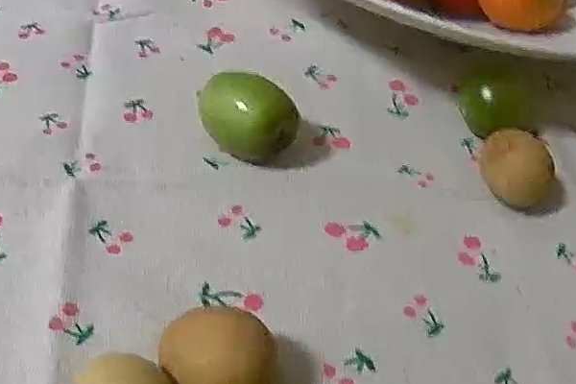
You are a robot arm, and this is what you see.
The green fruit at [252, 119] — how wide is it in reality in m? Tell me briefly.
The green fruit at [252, 119]: about 0.027 meters.
